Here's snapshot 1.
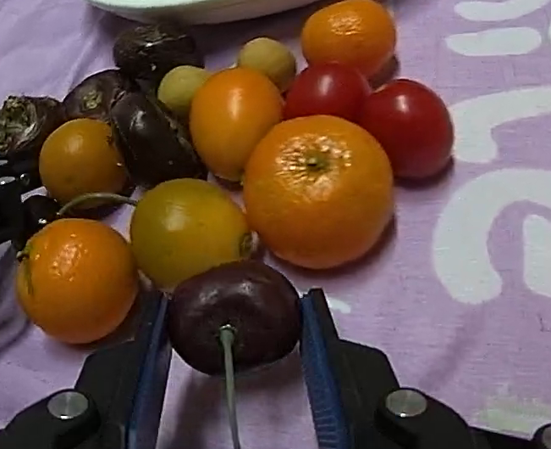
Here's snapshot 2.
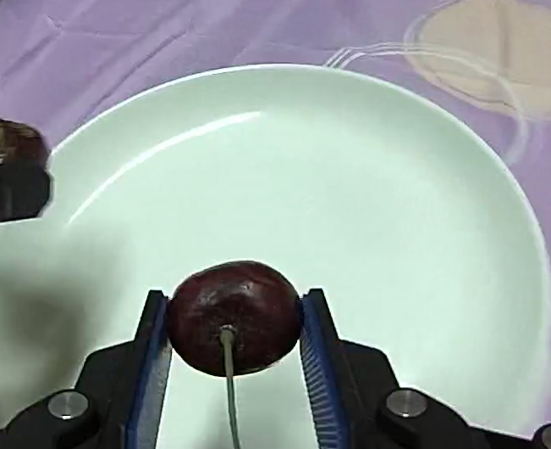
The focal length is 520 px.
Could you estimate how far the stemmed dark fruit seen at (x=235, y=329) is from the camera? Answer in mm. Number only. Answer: 113
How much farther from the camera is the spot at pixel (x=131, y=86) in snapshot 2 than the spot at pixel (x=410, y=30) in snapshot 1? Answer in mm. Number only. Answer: 138
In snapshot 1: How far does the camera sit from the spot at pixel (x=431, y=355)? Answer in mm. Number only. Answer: 134
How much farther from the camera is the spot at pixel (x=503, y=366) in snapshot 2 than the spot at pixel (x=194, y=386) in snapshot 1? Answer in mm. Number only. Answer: 37
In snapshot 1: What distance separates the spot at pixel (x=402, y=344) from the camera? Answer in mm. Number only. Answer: 139
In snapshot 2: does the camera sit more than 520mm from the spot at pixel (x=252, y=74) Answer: No.
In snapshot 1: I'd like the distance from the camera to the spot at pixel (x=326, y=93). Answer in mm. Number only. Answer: 168
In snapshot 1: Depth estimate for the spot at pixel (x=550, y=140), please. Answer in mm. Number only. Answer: 161
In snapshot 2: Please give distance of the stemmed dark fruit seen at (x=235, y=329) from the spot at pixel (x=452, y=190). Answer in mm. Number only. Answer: 170
